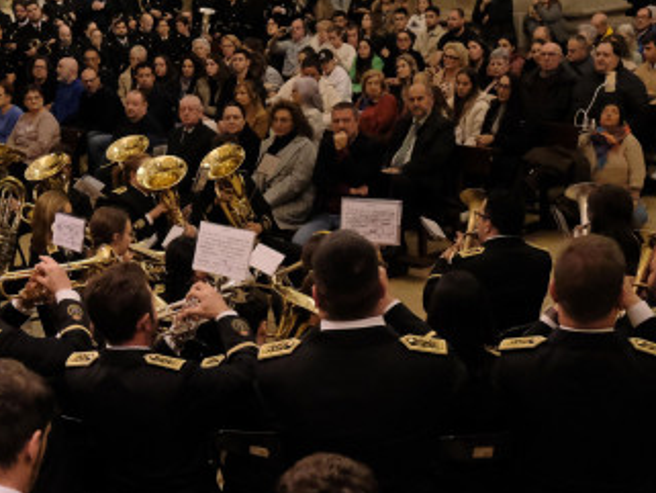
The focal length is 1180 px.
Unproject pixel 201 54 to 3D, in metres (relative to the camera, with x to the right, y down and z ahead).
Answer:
(-1.21, -1.81, 11.40)

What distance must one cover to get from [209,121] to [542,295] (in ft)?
15.4

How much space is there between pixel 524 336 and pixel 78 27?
12906 mm

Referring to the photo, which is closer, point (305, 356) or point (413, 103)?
point (305, 356)

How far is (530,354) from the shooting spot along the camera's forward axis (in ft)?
10.4

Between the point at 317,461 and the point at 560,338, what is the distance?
1.27 metres

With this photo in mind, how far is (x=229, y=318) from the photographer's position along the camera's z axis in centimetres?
391

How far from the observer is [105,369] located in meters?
3.40

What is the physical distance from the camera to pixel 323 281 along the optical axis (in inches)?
121

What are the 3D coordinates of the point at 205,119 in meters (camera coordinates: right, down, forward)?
(-0.94, -0.95, 9.06)

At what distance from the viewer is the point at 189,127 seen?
8.19 m

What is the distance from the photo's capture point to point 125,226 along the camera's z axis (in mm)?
5014

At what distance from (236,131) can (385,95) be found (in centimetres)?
161

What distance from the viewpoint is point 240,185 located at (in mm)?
6946

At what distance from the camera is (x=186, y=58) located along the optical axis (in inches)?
475

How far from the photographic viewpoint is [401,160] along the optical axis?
28.4 ft

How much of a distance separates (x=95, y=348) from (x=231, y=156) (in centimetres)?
291

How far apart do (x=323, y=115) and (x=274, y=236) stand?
10.1 feet

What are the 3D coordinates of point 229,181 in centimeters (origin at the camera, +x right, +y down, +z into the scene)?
(-57, -37, 680)
